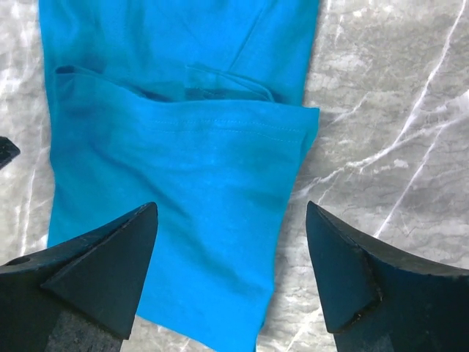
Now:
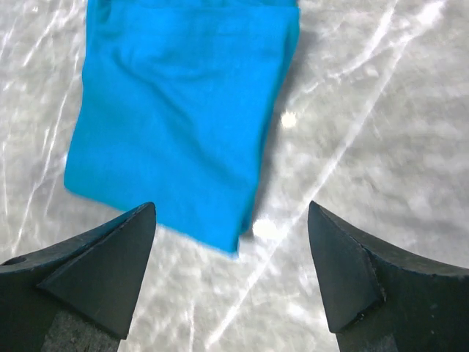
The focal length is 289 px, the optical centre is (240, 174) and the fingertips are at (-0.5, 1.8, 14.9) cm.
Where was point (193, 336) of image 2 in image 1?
out of view
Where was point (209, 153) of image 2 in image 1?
[213, 253]
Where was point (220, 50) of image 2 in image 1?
[220, 143]
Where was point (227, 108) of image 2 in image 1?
[232, 207]
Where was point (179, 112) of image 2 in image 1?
[173, 206]
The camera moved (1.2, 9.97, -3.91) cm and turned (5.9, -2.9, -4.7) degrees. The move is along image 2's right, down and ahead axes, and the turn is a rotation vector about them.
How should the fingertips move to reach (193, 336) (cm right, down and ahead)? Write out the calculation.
Same point in image 1: out of view, so can't triangulate
Depth ≈ 29.7 cm
Right of the camera ≈ -4.9 cm
Down from the camera ≈ 16.9 cm
From the fingertips = (right, down, depth) − fingertips = (-4.9, 16.9, 29.7) − (-0.5, 1.8, 14.9) = (-4.4, 15.1, 14.8) cm
If I closed now, would that point be between the fingertips? no
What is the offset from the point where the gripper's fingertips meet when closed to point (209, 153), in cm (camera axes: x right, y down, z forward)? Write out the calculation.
Same point in image 1: (213, 253)
Lens distortion: small
Without the rotation = (213, 253) rotated by (-5.9, 2.9, 4.7) degrees = (219, 284)
Parallax in y = 284 − 153 = 131 px
Pixels from centre = 284 − 174 = 110 px
Depth = (focal length × move down − pixels from centre × move ahead) / parallax = (289 × 9.97 − 110 × (-3.91)) / 131 = (2881.33 − (-430.1)) / 131 = 3311.43 / 131 = 25.3 cm
Right of the camera = (x − centre x) × depth / focal length = (209 − 240) × 25.3 / 289 = -2.7 cm
Down from the camera = (y − centre y) × depth / focal length = (153 − 174) × 25.3 / 289 = -1.8 cm
From the fingertips = (right, down, depth) − fingertips = (-2.7, -1.8, 25.3) − (-0.5, 1.8, 14.9) = (-2.2, -3.6, 10.4) cm
If I closed now, would that point be between the fingertips? no
